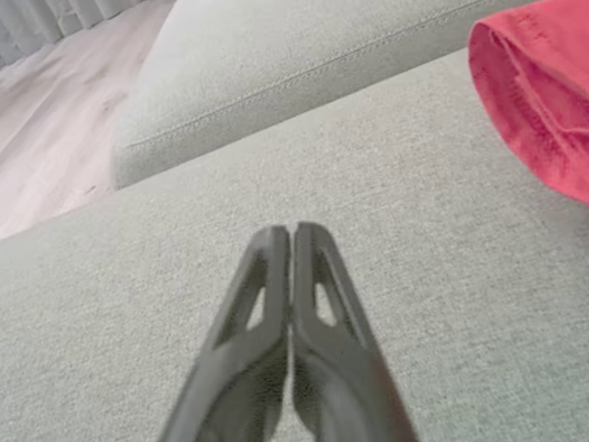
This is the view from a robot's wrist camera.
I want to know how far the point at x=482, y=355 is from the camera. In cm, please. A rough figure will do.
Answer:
The distance from the camera to the point at x=482, y=355 is 21 centimeters.
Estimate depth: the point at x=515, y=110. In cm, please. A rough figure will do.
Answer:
The z-distance from the camera to the point at x=515, y=110 is 23 centimeters.
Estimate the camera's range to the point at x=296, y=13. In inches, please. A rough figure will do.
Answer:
The point at x=296, y=13 appears at a camera distance of 28 inches.
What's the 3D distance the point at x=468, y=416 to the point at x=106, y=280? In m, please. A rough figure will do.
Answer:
The vector from the point at x=468, y=416 to the point at x=106, y=280 has a length of 0.22 meters.
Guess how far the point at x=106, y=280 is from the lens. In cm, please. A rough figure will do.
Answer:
The point at x=106, y=280 appears at a camera distance of 34 centimeters.
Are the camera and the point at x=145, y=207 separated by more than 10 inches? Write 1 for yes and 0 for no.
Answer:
1
